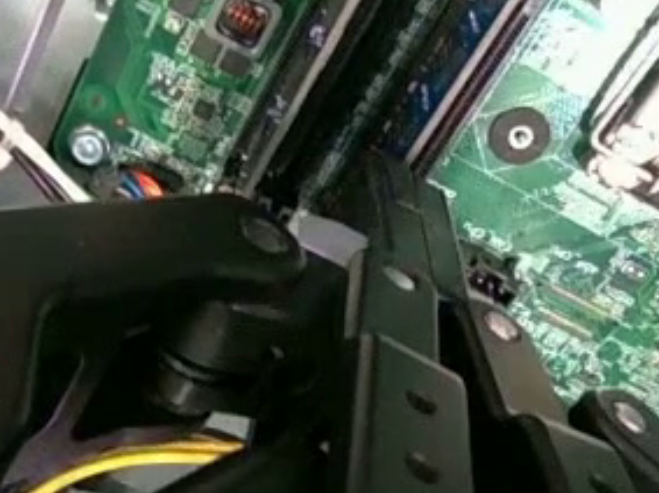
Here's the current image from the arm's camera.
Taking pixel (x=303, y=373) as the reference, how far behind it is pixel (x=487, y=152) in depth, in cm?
approx. 7.0 centimeters
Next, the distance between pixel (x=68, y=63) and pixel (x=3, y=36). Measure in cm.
approx. 1.3 centimeters
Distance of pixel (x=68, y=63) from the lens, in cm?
approx. 18.5 centimeters
